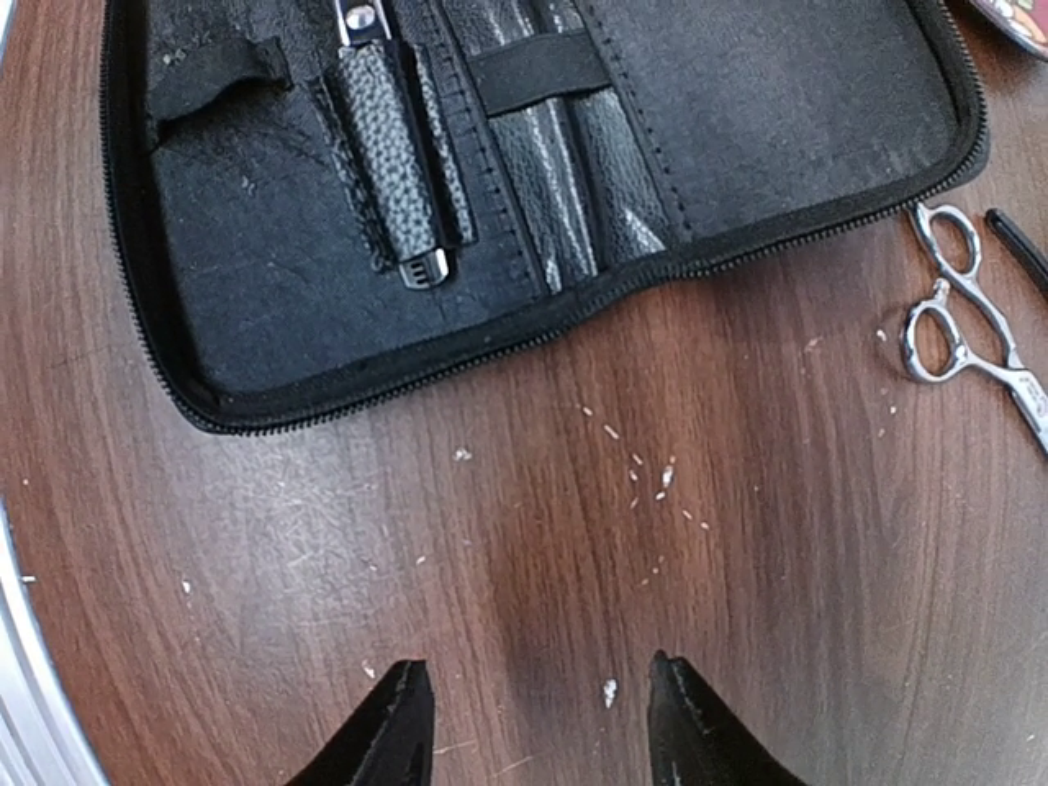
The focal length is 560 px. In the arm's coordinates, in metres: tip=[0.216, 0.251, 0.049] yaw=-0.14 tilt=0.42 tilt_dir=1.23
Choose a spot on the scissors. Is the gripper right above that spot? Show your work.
Scissors: at (1012, 375)
Spot straight below the gripper: (527, 610)
Offset right in the picture ≈ 0.162 m
Offset up in the picture ≈ 0.055 m
Picture right, in the arm's axes = (cos(yaw), sin(yaw)) = (cos(-0.14), sin(-0.14)) = (0.990, -0.140)
Picture up, in the arm's axes = (-sin(yaw), cos(yaw)) = (0.140, 0.990)
Move = offset right · picture right + offset up · picture up = 0.162 · (0.990, -0.140) + 0.055 · (0.140, 0.990) = (0.168, 0.032) m
Target = tip + move = (0.216, 0.251) + (0.168, 0.032) = (0.384, 0.283) m
Length of the move = √(0.168² + 0.032²) = 0.171 m
Lined up (within 0.02 m)? 0.171 ≥ 0.02, so no
